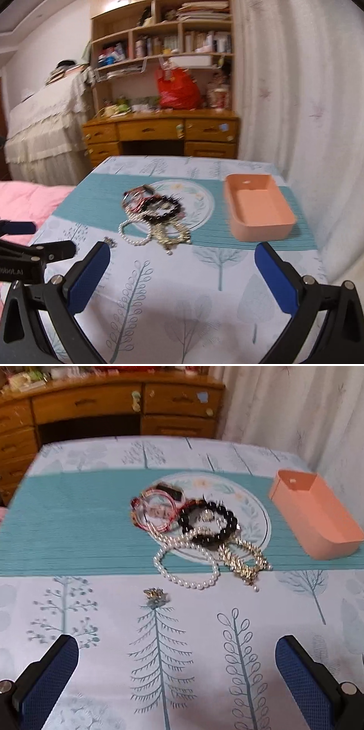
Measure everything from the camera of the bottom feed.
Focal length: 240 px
what is distance of point (307, 683) to the camera
No need to be exact. Write numbers in words.
seventy-one millimetres
Say which is nearer to the lens: point (23, 479) or the tablecloth @ (99, 675).
the tablecloth @ (99, 675)
Say the depth of point (212, 611). No need to be exact. Write numbers in words.
two hundred fifty-three millimetres
Point (288, 668) — depth? No need to be exact. Write numbers in words.
ninety millimetres
